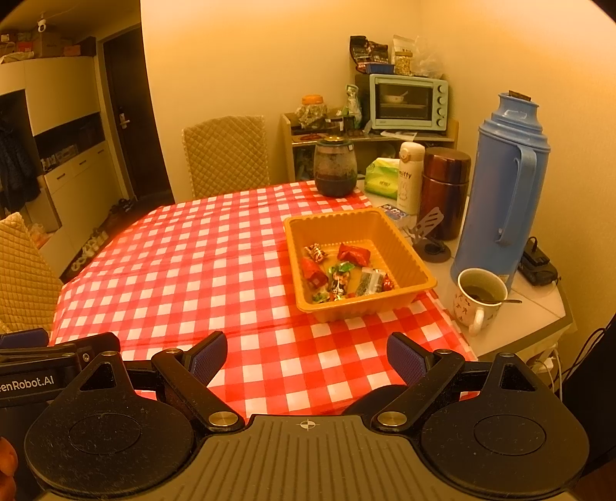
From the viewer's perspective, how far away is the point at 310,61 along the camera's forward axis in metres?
1.325

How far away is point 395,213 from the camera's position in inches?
26.57

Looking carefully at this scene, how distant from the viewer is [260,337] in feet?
1.435

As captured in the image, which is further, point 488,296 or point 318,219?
point 318,219

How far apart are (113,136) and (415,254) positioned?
349.6 cm

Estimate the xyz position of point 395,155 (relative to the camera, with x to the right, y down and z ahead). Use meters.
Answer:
(0.474, -0.584, 1.400)

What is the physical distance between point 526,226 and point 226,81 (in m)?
1.584

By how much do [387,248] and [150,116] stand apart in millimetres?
3244

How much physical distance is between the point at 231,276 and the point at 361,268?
25.8 cm

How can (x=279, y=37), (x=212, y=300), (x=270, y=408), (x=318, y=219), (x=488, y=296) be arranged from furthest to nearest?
(x=279, y=37) → (x=318, y=219) → (x=212, y=300) → (x=488, y=296) → (x=270, y=408)

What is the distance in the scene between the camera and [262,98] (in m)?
1.409

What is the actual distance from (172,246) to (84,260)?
81.06 inches

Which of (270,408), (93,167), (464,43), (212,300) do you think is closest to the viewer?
(270,408)

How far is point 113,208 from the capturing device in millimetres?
2650

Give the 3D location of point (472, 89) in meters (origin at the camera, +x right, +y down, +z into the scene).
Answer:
(0.801, -0.855, 1.028)

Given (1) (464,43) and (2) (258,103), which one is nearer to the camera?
(1) (464,43)

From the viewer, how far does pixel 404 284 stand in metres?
0.489

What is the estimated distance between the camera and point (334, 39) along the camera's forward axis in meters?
1.259

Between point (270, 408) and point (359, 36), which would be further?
point (359, 36)

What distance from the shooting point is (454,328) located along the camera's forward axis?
1.356ft

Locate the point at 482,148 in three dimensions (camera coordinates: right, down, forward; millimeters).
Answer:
(274, -184, 361)

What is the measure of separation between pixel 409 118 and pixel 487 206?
1173 millimetres

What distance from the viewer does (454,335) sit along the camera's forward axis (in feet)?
1.314
